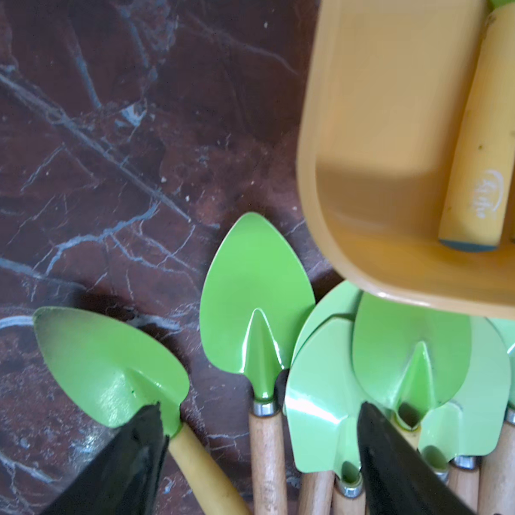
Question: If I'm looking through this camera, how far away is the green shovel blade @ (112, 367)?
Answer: 7.2 in.

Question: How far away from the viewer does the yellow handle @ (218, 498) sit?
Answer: 7.7 in.

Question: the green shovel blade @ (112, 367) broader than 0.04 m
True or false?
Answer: True.

